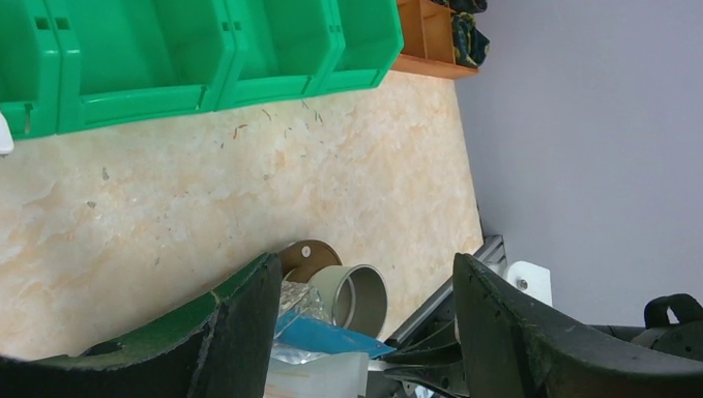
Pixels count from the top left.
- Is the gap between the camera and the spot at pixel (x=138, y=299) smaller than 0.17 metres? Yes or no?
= No
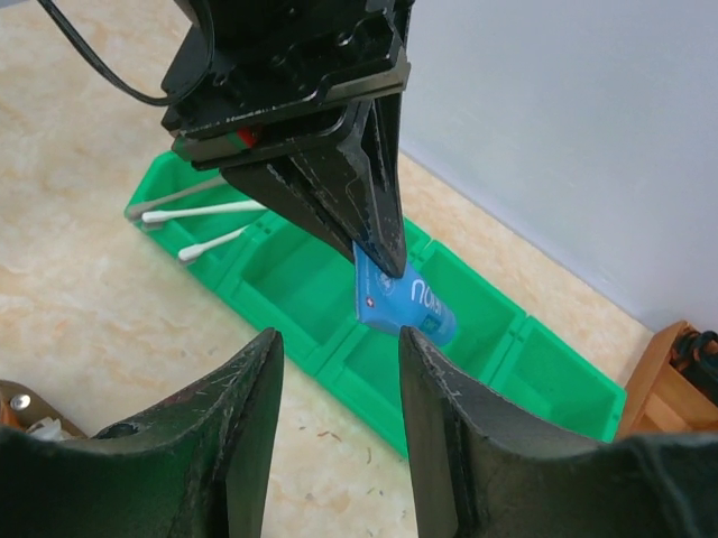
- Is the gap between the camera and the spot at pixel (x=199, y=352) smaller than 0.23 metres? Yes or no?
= No
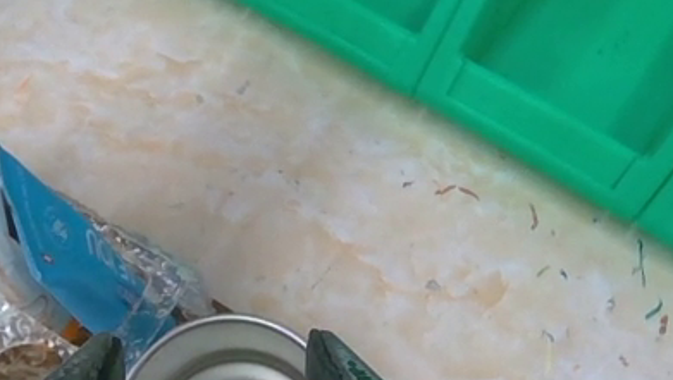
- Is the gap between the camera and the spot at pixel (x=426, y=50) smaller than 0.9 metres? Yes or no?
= Yes
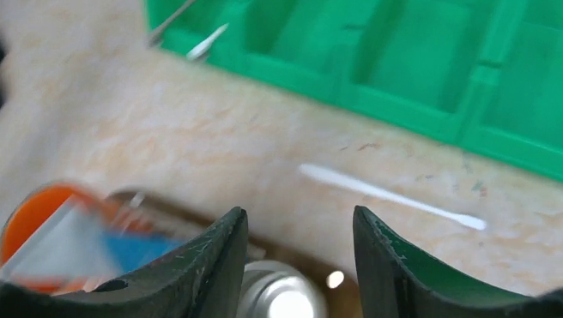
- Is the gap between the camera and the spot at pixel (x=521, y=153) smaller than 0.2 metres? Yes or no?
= No
